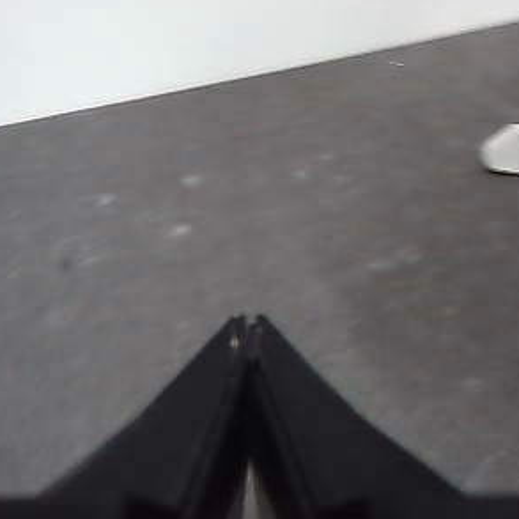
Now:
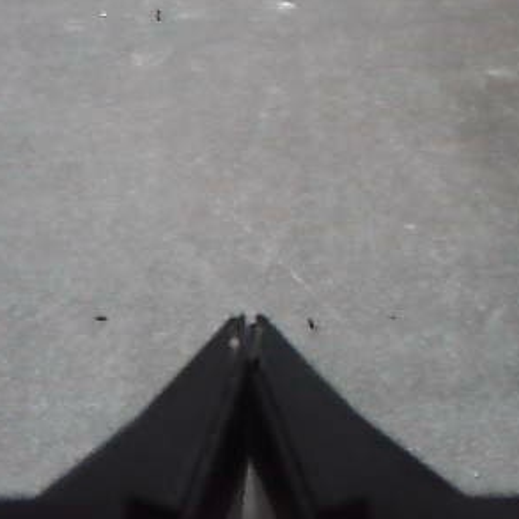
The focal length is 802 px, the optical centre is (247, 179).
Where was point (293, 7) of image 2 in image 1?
[188, 232]
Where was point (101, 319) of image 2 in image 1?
out of view
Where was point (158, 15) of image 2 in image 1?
[65, 264]
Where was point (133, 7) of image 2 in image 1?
[41, 261]
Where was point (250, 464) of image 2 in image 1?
on the gripper
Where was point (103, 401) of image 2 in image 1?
out of view
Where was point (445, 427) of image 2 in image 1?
out of view
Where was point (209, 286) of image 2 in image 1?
out of view
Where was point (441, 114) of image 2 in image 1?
[335, 319]
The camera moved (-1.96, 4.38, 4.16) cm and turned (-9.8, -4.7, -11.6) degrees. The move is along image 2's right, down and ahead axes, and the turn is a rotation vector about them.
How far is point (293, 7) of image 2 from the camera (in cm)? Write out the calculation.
In image 1: (188, 232)
Lens distortion: small
With the camera's turn undone = (188, 232) rotated by (9.8, 4.7, 11.6) degrees = (258, 89)
Parallax in y = 89 - 7 = 82 px
Pixels from centre = 89 - 179 = -90 px
Depth = (focal length * move down - pixels from centre * move ahead) / parallax = (802 * 4.38 - (-90) * 4.16) / 82 = (3512.76 - (-374.4)) / 82 = 3887.16 / 82 = 47.4 cm
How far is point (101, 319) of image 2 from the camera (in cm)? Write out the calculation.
In image 1: out of view, so can't triangulate
Estimated depth: about 27.8 cm
